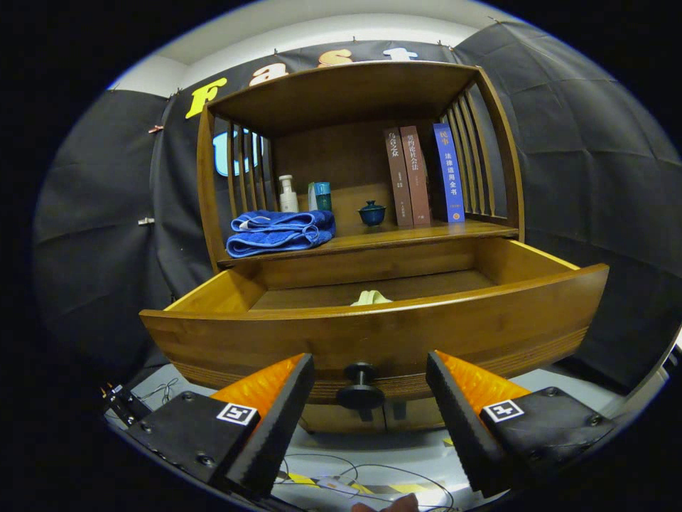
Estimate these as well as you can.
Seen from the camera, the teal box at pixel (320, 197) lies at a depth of 54.8 centimeters.
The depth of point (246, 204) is 50.5 centimeters.
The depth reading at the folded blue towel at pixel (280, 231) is 37.6 centimeters.
